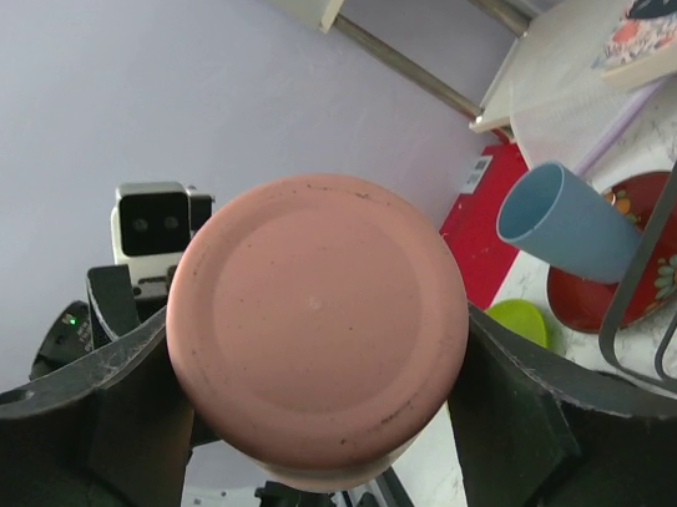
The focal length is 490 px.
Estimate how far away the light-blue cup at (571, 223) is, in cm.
39.4
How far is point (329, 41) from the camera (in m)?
0.773
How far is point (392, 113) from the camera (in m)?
0.803
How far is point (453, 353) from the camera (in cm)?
9.2
